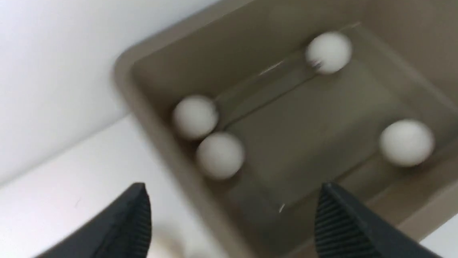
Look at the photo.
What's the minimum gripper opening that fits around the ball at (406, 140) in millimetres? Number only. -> 46
